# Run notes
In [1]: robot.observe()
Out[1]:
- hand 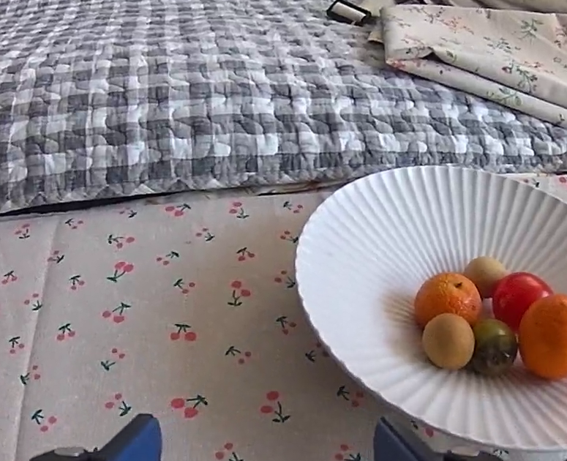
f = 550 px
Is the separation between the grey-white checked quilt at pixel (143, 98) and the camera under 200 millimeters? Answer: no
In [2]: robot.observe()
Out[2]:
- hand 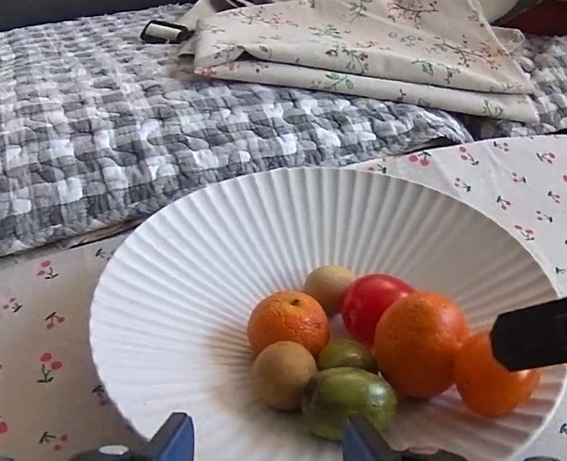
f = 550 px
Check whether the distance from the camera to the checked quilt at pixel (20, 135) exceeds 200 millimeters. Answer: yes
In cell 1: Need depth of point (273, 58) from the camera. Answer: It's roughly 456 millimeters from the lens.
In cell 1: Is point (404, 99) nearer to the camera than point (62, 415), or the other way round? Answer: It looks like point (62, 415) is nearer.
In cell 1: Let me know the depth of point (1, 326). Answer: Maybe 286 millimeters.
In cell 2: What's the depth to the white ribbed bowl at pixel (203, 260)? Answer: 278 millimeters, roughly.
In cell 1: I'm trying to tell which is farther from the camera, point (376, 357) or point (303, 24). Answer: point (303, 24)
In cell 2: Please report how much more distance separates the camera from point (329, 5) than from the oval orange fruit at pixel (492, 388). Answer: Around 384 millimeters deeper.
